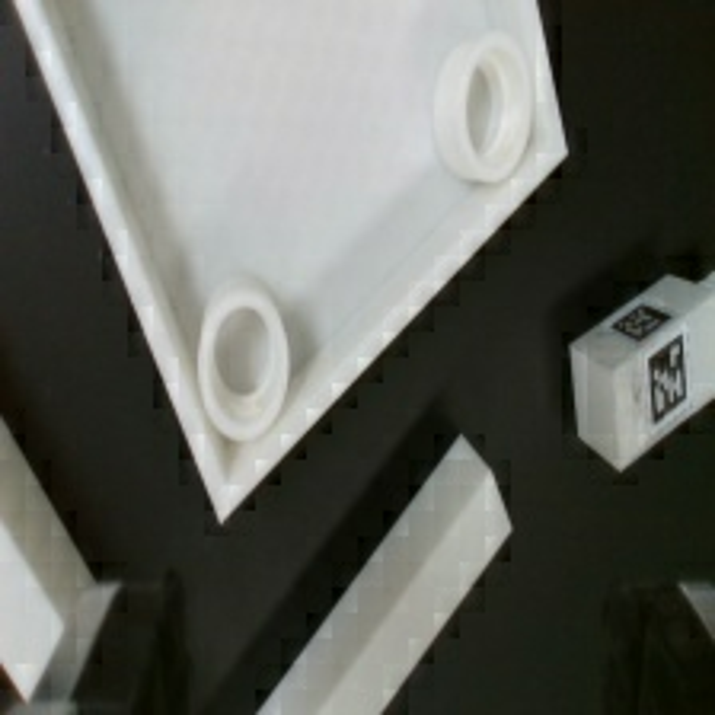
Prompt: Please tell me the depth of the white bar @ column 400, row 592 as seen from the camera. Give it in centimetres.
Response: The depth is 22.0 centimetres.

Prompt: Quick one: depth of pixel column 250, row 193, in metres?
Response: About 0.203 metres from the camera.

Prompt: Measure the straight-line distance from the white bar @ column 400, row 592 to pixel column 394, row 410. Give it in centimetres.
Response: Roughly 4.7 centimetres.

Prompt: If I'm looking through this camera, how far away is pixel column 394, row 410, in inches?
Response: Close to 9.3 inches.

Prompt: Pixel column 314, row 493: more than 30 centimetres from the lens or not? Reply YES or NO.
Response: NO

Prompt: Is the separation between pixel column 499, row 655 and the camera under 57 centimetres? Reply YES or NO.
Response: YES

